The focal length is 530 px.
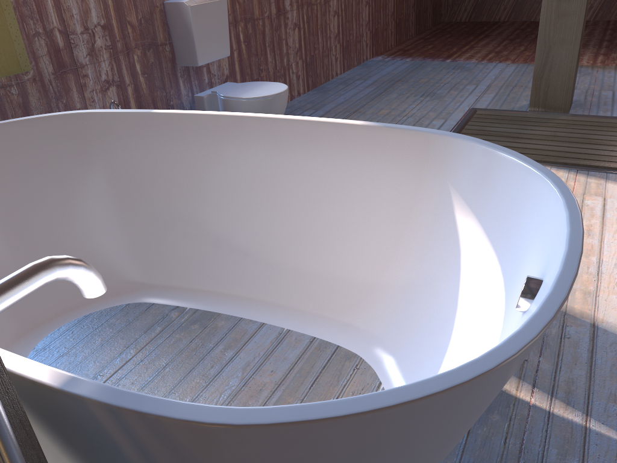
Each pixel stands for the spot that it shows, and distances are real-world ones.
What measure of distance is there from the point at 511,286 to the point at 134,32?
2497mm

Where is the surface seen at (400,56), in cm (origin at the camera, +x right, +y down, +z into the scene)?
(99, -187, 574)

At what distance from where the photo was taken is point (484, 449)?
1330 mm

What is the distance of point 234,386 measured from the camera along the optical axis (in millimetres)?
1581

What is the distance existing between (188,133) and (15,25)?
100cm

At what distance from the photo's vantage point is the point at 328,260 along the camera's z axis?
1758 millimetres

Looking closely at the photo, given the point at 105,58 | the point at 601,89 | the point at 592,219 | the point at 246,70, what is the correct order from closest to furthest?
the point at 592,219 → the point at 105,58 → the point at 246,70 → the point at 601,89

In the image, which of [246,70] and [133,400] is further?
[246,70]

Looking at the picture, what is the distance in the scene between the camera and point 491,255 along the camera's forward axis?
132 cm

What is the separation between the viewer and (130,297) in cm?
202

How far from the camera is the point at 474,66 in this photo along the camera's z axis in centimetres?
510

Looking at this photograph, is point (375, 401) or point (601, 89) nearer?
point (375, 401)

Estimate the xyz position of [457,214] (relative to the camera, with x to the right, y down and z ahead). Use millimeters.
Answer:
(401, -45, 1444)

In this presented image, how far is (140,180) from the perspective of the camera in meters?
1.97

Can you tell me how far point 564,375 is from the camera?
153cm

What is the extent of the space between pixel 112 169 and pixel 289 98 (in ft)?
8.61

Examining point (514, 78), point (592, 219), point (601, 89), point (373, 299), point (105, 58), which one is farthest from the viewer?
point (514, 78)

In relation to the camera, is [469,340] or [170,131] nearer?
[469,340]

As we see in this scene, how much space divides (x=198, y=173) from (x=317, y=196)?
0.46 meters

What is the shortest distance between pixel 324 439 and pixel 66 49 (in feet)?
8.16

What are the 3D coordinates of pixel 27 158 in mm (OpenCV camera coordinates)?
(-1021, -264, 1941)

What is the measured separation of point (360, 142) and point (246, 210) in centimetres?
49

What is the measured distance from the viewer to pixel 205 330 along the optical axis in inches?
72.0
